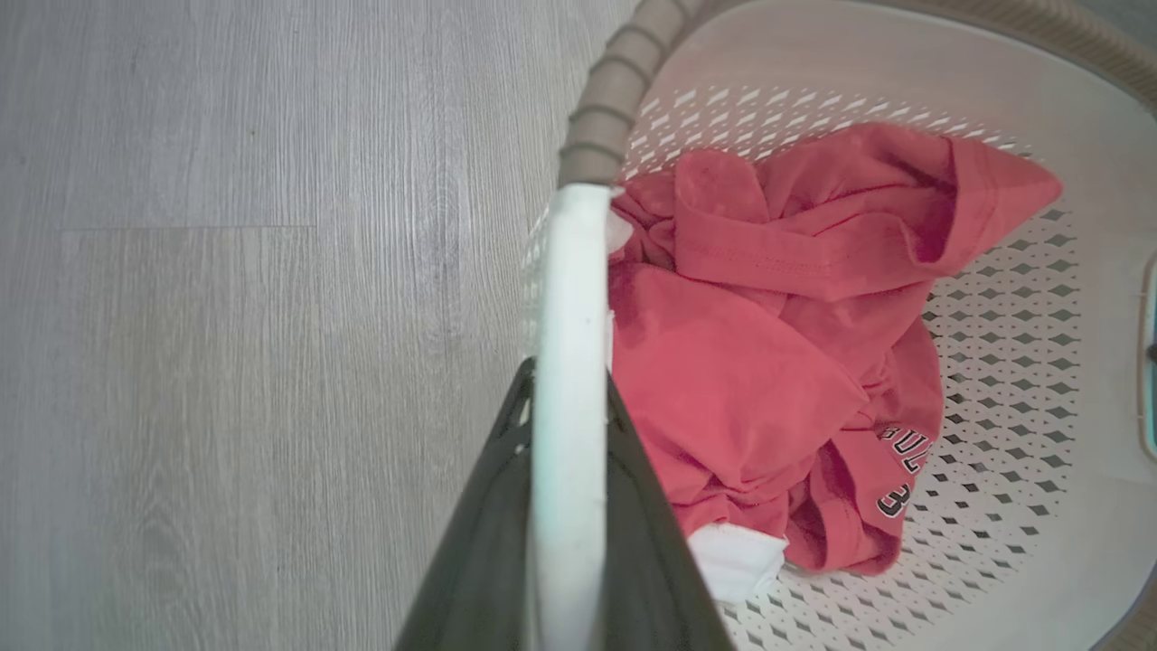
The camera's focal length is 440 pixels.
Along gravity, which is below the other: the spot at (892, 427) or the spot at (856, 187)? the spot at (892, 427)
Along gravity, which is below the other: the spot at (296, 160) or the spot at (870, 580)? the spot at (296, 160)
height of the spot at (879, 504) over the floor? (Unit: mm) about 231 mm
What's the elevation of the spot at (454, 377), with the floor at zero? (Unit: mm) about 0 mm
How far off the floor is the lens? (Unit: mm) about 398 mm
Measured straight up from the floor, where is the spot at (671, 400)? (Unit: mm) about 241 mm
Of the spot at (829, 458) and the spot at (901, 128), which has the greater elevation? the spot at (901, 128)
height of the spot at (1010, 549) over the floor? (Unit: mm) about 254 mm
